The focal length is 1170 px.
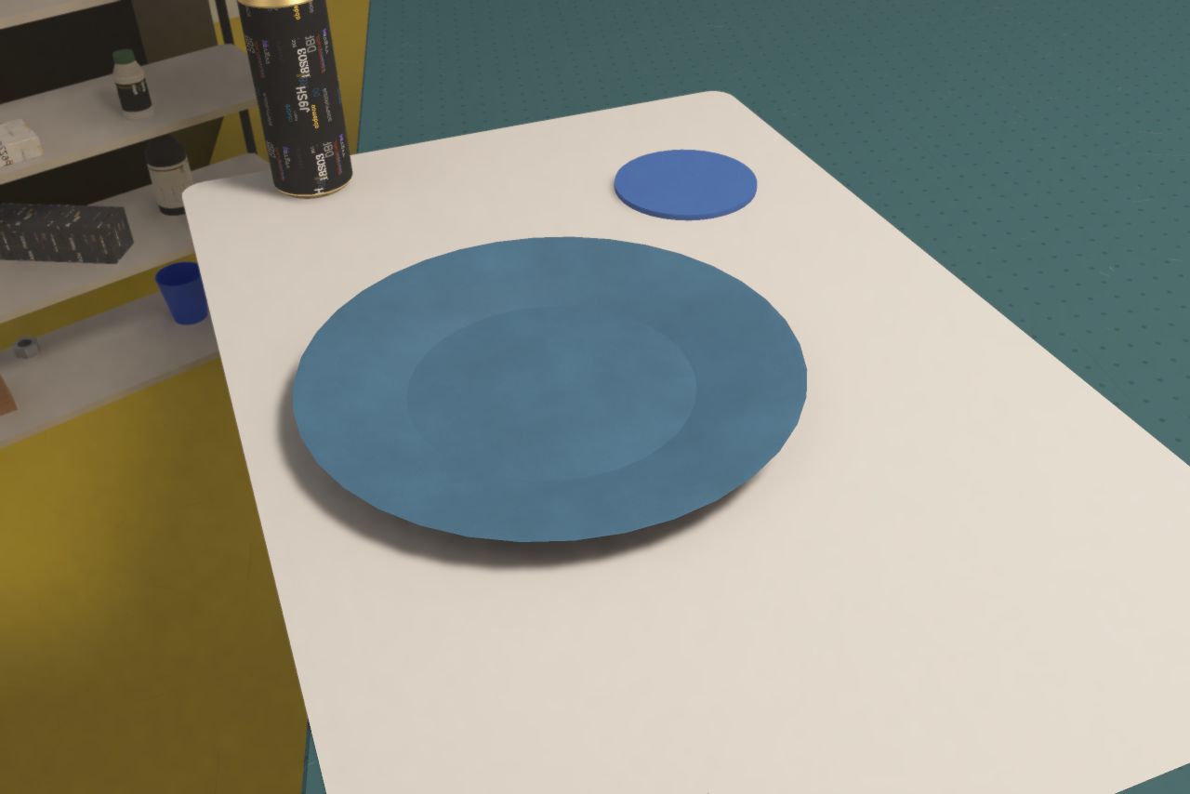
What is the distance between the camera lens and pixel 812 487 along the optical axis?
0.545 m

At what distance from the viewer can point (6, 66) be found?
2224 millimetres

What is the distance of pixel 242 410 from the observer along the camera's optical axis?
1.967 ft

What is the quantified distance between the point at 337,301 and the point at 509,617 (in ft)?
0.885

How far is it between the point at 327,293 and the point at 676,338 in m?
0.210

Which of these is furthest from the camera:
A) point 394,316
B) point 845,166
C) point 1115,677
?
point 845,166

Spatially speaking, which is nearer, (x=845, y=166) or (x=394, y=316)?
(x=394, y=316)

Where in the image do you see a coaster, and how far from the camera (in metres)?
(685,184), 0.780 metres

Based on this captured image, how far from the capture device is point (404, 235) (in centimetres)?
74.0

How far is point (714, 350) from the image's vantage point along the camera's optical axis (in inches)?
24.39

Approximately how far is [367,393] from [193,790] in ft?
3.244

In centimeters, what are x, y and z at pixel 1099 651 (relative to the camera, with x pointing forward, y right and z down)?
(46.5, 20.0, 10.1)

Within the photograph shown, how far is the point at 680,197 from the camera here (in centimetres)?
76.6

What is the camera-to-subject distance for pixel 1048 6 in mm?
1050

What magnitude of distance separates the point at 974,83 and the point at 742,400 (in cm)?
47.4

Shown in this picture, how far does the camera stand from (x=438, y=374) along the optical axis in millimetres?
615

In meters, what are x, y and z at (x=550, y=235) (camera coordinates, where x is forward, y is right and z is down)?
(0.737, -0.028, -0.101)

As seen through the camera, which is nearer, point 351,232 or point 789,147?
point 351,232
